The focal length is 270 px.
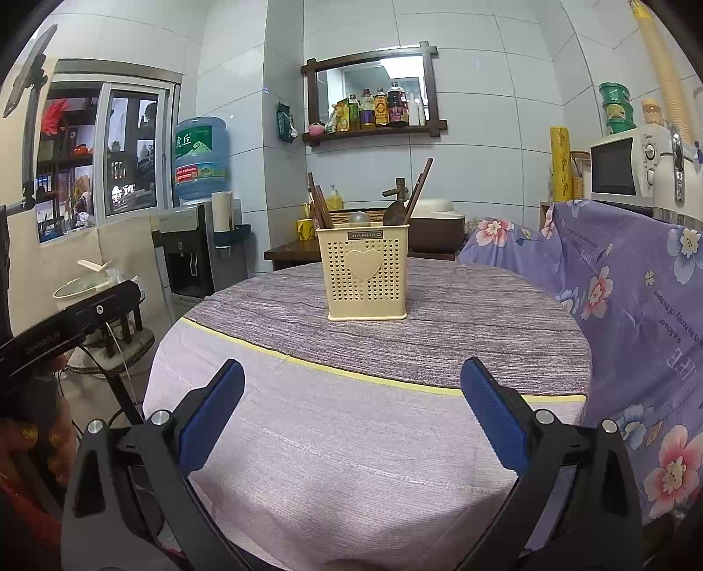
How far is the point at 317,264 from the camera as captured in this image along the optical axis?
830 millimetres

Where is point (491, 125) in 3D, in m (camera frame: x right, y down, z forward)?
(0.701, -0.797, 1.065)

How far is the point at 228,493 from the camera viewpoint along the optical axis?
149mm

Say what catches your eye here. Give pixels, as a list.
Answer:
- draped sheet [628, 281]

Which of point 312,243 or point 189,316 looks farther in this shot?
point 312,243

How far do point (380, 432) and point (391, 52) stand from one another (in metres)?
1.597

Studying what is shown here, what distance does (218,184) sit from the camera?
1.074 metres

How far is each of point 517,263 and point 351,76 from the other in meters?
1.300

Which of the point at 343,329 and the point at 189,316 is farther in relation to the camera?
the point at 189,316

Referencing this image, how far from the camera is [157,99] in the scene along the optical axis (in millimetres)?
871

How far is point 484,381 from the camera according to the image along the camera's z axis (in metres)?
0.090

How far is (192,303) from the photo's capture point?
1089 mm

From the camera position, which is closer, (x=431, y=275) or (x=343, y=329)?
(x=343, y=329)

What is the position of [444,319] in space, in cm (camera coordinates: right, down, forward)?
(15.3, 5.9, 42.7)

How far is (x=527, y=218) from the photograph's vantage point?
3.782 feet

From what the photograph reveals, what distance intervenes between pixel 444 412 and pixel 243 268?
1.212 metres

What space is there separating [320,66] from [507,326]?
1600 millimetres

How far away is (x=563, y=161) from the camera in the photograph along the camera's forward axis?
2.698ft
